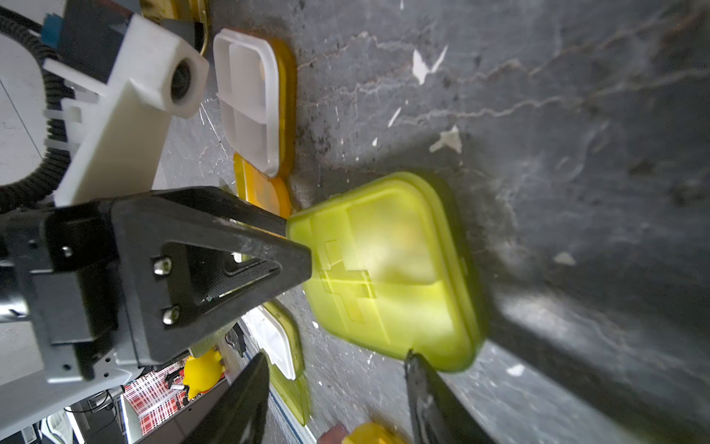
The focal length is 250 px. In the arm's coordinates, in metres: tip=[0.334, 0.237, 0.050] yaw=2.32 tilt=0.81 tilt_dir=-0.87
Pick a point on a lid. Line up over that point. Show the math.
Lid: at (388, 292)
Spot straight below the gripper: (383, 327)
Error right in the picture ≈ 0.001 m
Error up in the picture ≈ 0.018 m
Picture right, in the arm's axes = (cos(yaw), sin(yaw)) = (cos(2.32), sin(2.32)) = (-0.681, 0.732)
Picture up, in the arm's axes = (-sin(yaw), cos(yaw)) = (-0.732, -0.681)
Move = error right * picture right + error up * picture up = 0.001 * (-0.681, 0.732) + 0.018 * (-0.732, -0.681) = (-0.014, -0.012) m
Target = tip + move = (0.334, 0.237) + (-0.014, -0.012) = (0.320, 0.225) m
Length of the move = sqrt((-0.014)^2 + (-0.012)^2) = 0.018 m
Lined up to begin with (within 0.02 m)? 0.018 < 0.02, so yes
